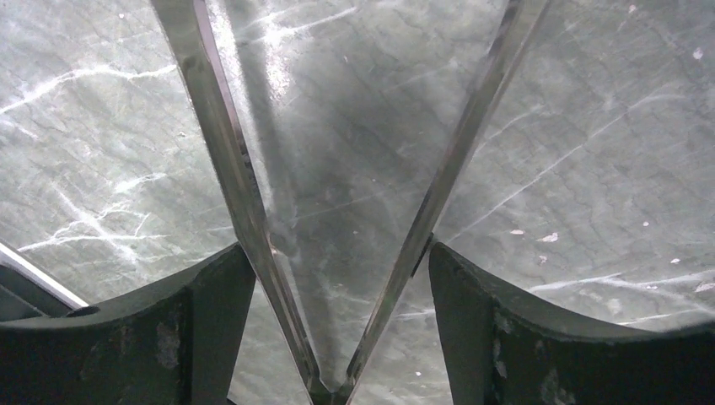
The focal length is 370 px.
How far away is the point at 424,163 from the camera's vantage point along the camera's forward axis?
0.133 m

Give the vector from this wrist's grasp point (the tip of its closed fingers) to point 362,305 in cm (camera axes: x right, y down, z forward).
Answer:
(0.9, 3.0, 2.3)

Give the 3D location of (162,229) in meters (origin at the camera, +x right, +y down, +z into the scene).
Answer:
(-0.088, 0.011, 0.165)

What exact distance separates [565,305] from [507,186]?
6.7 centimetres

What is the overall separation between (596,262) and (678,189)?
38 millimetres

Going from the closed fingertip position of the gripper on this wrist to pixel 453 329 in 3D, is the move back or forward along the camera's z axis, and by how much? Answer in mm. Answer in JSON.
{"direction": "back", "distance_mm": 36}

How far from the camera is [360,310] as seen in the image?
0.175m

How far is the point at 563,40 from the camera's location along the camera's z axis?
108 mm

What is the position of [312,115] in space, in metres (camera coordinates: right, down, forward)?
(-0.016, -0.032, 0.129)

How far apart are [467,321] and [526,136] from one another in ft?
0.218

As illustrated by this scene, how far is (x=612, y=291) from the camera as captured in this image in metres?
0.151

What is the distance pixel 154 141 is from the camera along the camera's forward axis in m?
0.142

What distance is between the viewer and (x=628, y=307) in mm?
155

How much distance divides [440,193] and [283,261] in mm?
76

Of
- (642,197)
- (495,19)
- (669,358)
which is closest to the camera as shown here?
(669,358)

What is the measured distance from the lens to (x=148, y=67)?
127 mm

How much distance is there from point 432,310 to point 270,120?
11.1 cm

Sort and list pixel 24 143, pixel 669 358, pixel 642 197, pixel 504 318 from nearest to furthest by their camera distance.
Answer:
pixel 669 358
pixel 504 318
pixel 642 197
pixel 24 143

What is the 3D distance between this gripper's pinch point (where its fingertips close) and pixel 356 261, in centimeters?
1.5

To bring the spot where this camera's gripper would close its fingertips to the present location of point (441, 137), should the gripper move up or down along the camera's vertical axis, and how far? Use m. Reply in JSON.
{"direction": "up", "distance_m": 0.041}

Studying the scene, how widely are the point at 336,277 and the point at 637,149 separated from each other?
0.124m

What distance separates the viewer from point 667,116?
0.377 feet

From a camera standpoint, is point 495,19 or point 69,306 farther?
point 69,306

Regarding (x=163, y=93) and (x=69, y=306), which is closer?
(x=163, y=93)

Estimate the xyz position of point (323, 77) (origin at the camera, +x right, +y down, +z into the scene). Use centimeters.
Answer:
(-1.1, -4.3, 12.2)

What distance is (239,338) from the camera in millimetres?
130

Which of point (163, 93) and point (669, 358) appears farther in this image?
point (163, 93)
